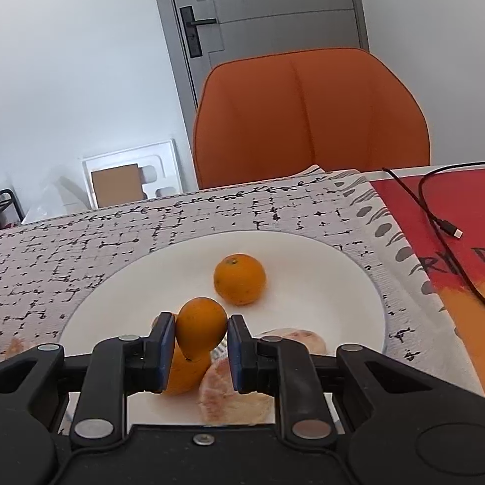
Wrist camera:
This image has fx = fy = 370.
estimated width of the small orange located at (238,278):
38 mm
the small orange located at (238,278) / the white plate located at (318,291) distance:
57 mm
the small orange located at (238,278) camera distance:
260 mm
